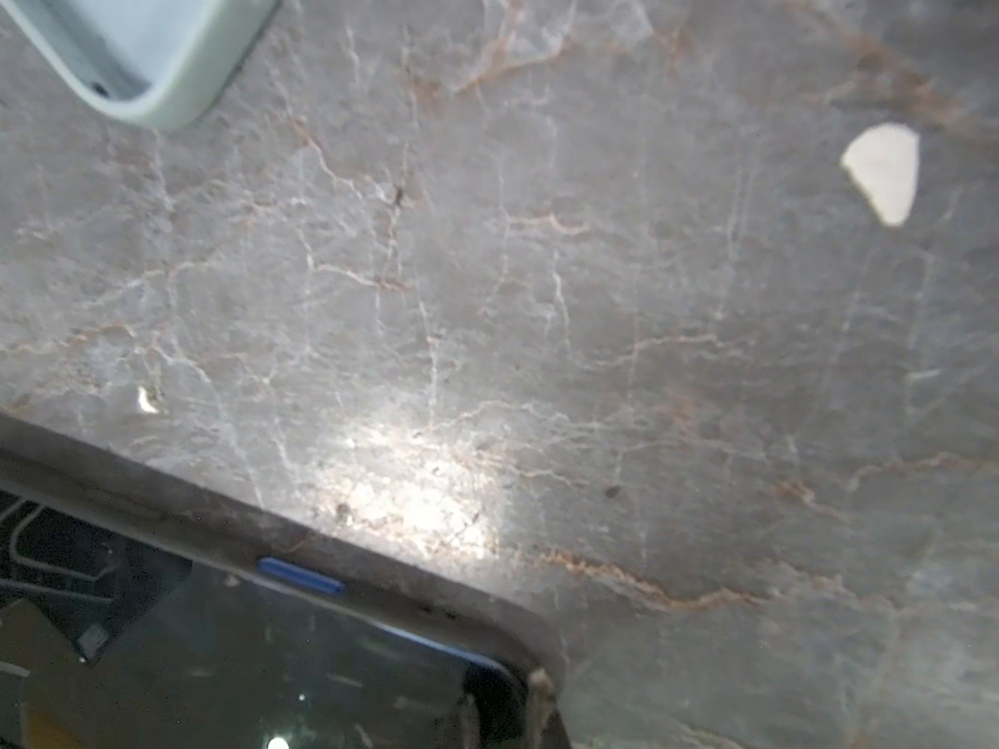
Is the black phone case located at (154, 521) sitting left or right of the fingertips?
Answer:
That's left.
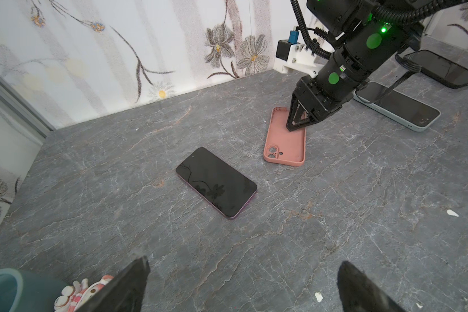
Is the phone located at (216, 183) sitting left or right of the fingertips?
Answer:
That's left.
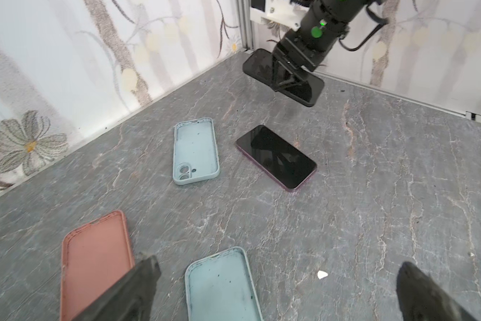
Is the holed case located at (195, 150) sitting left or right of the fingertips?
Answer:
That's left.
